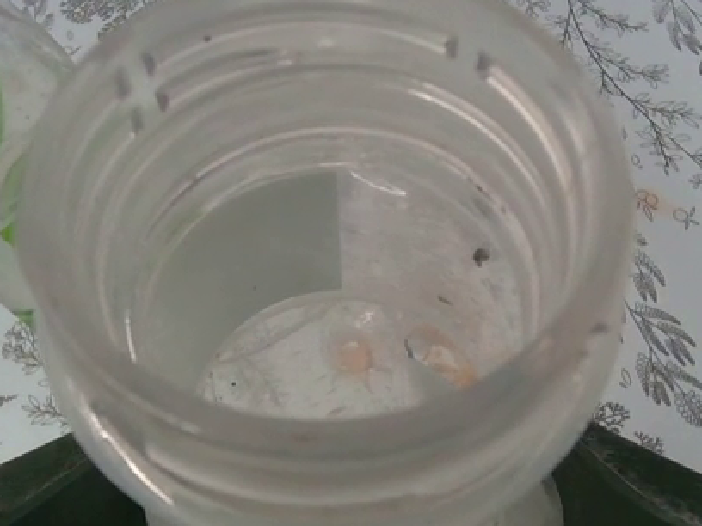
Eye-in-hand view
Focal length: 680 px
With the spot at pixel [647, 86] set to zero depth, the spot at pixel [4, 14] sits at -14 cm.
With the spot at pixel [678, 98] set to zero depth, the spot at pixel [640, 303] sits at -5 cm.
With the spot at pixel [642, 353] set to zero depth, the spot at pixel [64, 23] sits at 10 cm.
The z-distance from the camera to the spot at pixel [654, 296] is 25 cm.
